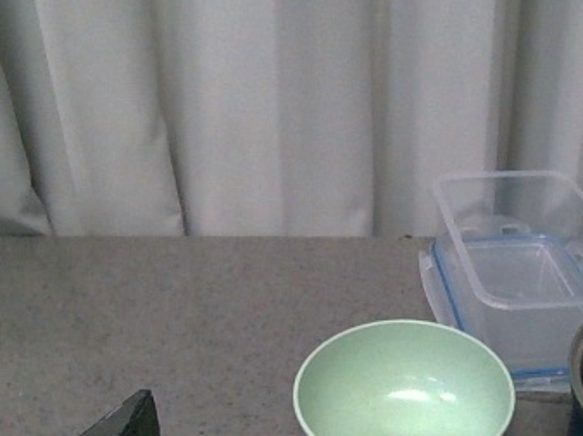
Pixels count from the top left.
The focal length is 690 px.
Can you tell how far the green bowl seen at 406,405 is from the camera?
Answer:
46.0 cm
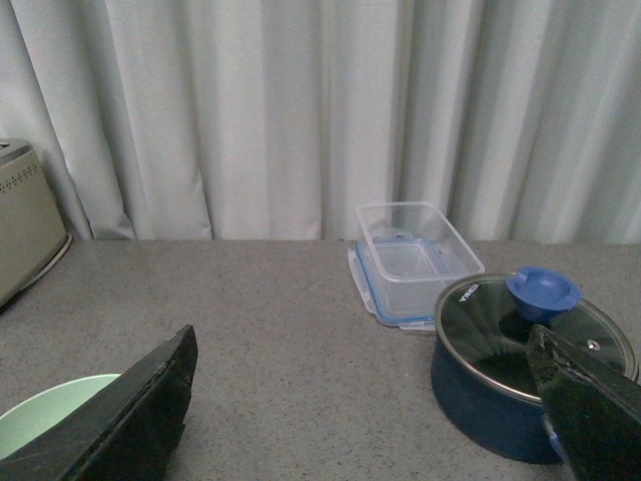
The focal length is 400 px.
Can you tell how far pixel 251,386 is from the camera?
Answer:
42.5 cm
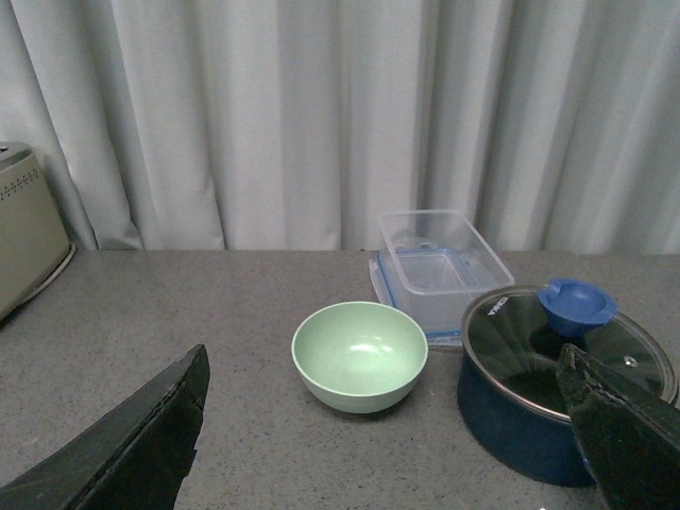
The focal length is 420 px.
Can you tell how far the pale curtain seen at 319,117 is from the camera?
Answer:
59.1 cm
